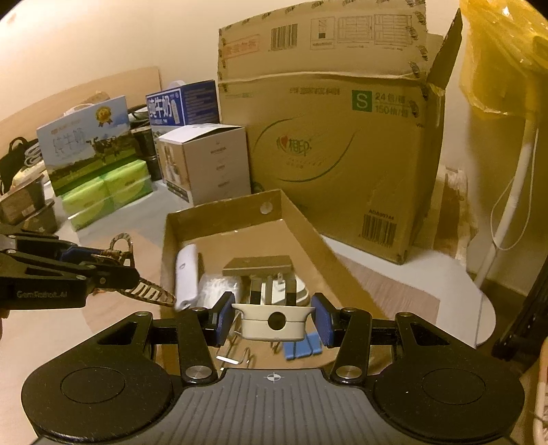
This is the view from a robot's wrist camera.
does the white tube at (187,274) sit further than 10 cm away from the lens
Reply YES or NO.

YES

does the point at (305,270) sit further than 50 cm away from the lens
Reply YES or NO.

NO

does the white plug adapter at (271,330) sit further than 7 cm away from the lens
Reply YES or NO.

YES

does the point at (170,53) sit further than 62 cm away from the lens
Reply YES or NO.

YES

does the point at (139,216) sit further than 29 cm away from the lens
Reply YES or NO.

YES

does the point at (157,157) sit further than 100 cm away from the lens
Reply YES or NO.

NO

